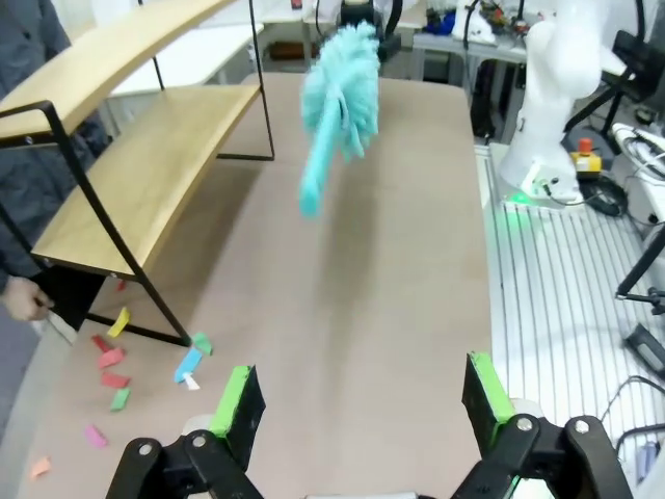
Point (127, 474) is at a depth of 7.6 centimeters.
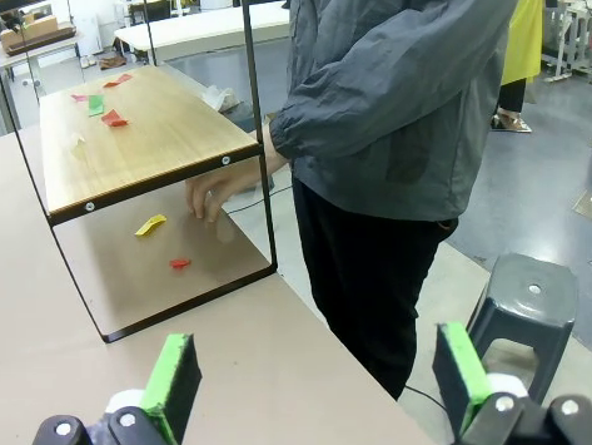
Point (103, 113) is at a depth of 52.5 centimeters.
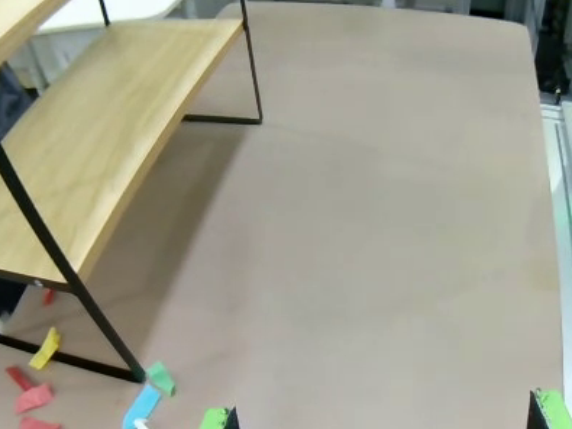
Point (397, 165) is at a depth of 64.5 centimeters.
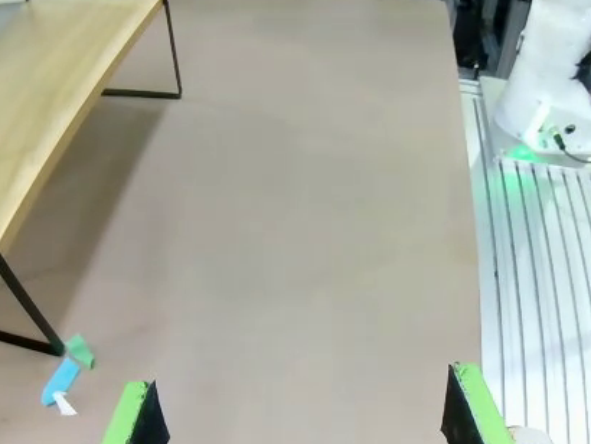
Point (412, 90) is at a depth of 72.8 centimeters.
